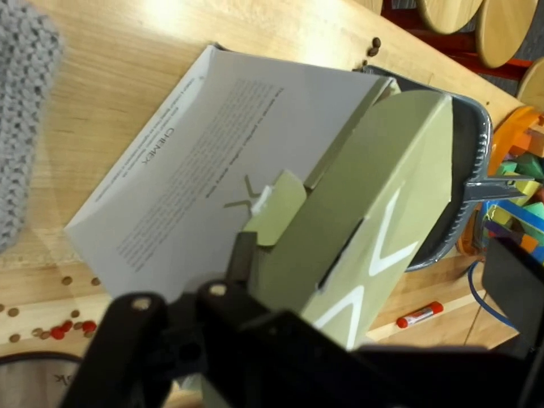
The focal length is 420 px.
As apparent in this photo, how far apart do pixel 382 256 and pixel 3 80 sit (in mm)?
190

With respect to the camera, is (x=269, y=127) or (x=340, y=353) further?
(x=269, y=127)

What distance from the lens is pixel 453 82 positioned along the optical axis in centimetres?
52.2

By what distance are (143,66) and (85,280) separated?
0.493ft

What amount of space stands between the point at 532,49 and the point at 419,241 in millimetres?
3630

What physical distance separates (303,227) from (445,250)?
40.6 cm

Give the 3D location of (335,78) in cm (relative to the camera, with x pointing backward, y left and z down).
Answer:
(-20.8, -3.2, -6.3)

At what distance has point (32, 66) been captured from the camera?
0.19 meters

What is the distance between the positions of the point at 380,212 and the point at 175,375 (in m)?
0.10

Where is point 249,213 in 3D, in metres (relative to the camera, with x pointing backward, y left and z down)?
(-0.175, 0.009, 0.004)

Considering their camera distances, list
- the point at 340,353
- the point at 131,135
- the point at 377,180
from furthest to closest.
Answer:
1. the point at 131,135
2. the point at 377,180
3. the point at 340,353

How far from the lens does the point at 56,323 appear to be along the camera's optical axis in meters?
0.29

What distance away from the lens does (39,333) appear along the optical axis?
290 millimetres

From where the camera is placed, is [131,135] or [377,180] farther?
[131,135]

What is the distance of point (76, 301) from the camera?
11.72 inches

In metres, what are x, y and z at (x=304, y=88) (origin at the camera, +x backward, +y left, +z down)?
(-0.218, -0.017, -0.061)

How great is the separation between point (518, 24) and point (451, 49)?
9.22 inches

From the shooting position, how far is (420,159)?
6.97 inches

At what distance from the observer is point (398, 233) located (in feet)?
0.66

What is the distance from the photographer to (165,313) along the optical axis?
0.11 meters

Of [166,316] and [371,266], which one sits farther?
[371,266]

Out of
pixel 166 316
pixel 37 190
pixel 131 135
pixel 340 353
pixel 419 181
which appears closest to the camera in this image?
pixel 340 353

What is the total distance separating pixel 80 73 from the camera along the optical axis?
0.812ft
